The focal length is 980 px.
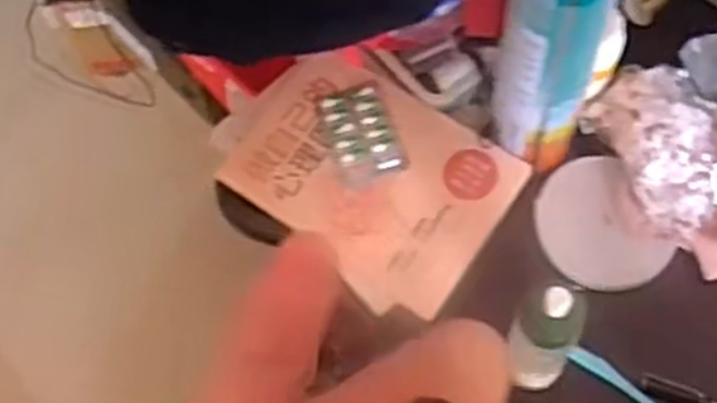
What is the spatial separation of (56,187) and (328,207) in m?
1.86

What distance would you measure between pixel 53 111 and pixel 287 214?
5.877ft

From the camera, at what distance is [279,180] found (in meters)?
0.79

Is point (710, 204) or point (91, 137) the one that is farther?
point (91, 137)

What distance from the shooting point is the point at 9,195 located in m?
2.41

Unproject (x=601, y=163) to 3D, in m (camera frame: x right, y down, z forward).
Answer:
(0.192, -0.030, 0.772)

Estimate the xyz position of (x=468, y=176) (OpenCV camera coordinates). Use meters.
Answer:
(0.087, -0.020, 0.771)

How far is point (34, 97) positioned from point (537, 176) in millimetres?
1866

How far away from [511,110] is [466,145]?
0.227ft

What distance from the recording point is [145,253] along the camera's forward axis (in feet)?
8.48

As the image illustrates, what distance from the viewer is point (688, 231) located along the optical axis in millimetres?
742

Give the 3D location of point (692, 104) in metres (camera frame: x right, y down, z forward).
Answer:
(0.255, -0.074, 0.746)

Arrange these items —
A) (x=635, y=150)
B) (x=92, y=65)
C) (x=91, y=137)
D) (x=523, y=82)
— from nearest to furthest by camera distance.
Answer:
(x=523, y=82)
(x=635, y=150)
(x=92, y=65)
(x=91, y=137)

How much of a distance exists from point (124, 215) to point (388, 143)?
1.91 m

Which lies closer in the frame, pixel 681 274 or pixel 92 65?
pixel 681 274

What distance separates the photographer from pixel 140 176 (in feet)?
8.46

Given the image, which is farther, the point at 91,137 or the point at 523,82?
the point at 91,137

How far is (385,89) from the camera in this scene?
0.80 metres

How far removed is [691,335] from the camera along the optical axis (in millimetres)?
779

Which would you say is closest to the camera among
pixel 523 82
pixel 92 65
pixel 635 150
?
pixel 523 82

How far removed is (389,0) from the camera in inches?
27.46

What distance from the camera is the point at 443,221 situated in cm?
76.5

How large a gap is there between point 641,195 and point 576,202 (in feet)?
0.17
